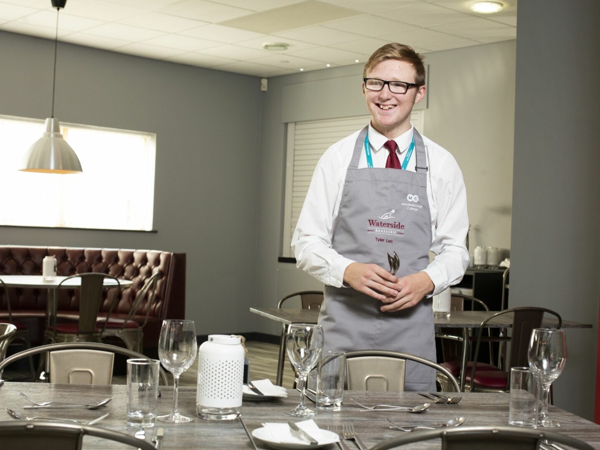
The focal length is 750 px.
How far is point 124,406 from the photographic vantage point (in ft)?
5.42

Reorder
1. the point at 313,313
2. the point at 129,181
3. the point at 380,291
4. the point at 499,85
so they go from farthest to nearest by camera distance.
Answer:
the point at 129,181 → the point at 499,85 → the point at 313,313 → the point at 380,291

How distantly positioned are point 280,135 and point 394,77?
6523 mm

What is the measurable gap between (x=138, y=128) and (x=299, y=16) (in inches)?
98.2

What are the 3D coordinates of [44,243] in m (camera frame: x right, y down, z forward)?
(-2.46, 0.18, 7.22)

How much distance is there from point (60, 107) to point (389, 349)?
591 centimetres

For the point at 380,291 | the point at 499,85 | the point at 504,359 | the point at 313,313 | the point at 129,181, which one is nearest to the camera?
the point at 380,291

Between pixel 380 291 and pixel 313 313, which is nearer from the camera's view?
pixel 380 291

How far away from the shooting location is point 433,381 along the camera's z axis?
221 centimetres

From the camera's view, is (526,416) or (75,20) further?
(75,20)

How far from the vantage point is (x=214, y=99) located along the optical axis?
8417 millimetres

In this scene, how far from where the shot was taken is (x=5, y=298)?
652cm

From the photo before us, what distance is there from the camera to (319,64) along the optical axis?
7.90m

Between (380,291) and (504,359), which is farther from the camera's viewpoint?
(504,359)

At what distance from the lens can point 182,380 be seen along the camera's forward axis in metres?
6.05

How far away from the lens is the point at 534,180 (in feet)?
14.7

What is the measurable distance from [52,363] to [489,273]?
446 cm

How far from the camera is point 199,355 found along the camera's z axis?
1.55 meters

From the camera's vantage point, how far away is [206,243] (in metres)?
8.33

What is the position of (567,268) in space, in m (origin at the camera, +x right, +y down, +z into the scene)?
(1.53, 0.25, 4.25)

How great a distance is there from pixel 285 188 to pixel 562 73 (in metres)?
4.55

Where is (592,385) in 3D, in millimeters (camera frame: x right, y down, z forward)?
(1607, 883, 4093)

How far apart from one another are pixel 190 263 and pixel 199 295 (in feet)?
1.18
